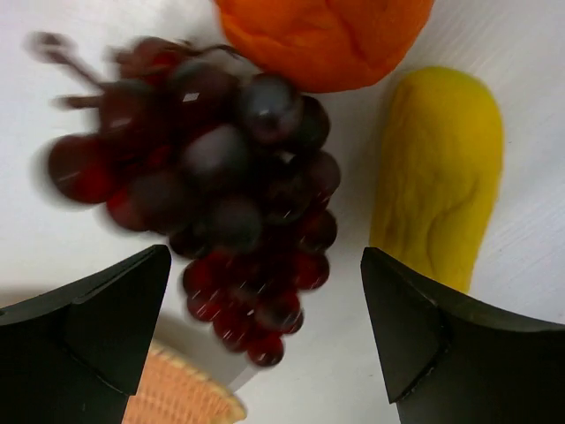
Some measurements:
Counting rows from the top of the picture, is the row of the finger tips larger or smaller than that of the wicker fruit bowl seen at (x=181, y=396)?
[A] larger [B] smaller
[B] smaller
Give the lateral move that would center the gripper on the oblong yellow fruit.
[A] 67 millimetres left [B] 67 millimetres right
[B] 67 millimetres right
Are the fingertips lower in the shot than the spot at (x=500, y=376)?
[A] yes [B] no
[B] no
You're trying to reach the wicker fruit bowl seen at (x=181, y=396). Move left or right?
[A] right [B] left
[B] left
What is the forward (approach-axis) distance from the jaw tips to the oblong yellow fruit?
7 millimetres
